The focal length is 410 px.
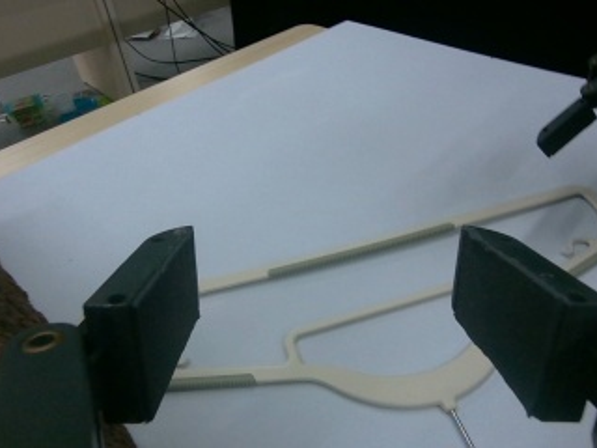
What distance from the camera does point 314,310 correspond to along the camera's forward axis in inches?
10.87

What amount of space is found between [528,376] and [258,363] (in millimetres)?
195

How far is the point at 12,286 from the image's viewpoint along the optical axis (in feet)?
0.81

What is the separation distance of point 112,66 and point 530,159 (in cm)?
162.3

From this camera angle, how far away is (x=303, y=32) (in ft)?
2.23

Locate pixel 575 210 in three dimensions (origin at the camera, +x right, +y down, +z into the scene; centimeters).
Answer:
(23.0, -1.2, 33.6)

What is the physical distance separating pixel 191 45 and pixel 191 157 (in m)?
1.91

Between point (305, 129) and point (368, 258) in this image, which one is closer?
point (368, 258)

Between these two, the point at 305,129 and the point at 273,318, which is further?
the point at 305,129

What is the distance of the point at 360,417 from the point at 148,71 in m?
2.02

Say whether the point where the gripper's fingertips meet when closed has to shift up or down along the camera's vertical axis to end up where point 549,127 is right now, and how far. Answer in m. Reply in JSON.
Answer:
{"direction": "up", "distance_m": 0.076}

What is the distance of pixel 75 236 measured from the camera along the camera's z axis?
33.3cm

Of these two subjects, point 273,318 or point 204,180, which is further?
point 204,180

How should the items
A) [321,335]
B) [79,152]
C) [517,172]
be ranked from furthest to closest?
1. [79,152]
2. [517,172]
3. [321,335]

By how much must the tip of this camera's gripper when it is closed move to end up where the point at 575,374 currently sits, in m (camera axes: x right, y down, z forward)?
(0.041, 0.019, -0.042)

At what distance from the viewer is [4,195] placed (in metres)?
0.37

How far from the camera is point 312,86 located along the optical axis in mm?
502

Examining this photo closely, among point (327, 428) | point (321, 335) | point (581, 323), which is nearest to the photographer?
point (581, 323)

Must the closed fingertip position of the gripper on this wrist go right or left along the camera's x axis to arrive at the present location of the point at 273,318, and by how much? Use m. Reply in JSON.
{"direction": "left", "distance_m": 0.026}

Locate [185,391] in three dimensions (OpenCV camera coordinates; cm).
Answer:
(-6.7, 9.9, 23.8)

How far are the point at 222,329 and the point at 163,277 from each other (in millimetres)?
200

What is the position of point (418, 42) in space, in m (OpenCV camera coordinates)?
(0.175, -0.266, 0.589)

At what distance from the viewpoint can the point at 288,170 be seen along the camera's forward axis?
0.39 meters

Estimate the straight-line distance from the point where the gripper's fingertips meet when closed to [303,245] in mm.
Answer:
205

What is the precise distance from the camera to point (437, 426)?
221mm

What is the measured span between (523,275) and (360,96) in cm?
43.9

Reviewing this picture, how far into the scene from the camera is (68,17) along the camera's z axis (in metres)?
1.33
